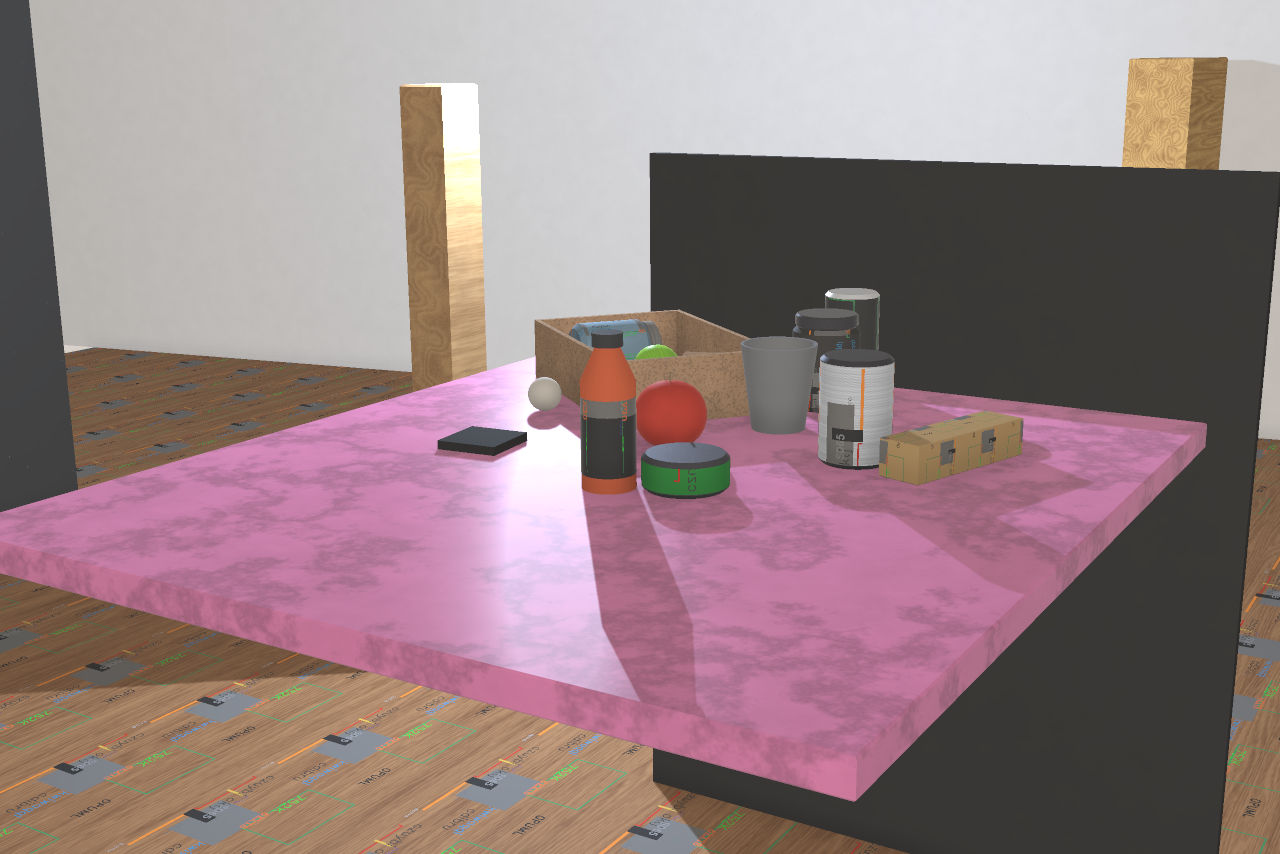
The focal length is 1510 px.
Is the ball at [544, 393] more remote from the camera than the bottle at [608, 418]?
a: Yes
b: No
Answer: a: Yes
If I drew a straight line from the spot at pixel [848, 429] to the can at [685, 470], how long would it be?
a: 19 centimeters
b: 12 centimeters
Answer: a: 19 centimeters
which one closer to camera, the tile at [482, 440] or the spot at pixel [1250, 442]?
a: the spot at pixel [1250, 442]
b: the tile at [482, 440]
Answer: b: the tile at [482, 440]
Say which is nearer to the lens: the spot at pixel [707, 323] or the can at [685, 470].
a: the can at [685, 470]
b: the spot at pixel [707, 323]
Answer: a: the can at [685, 470]
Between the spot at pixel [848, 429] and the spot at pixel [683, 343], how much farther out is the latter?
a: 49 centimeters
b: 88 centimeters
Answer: a: 49 centimeters
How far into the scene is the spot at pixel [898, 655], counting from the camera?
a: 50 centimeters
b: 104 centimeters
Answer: b: 104 centimeters
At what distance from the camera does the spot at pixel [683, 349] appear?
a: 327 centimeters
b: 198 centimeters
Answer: b: 198 centimeters
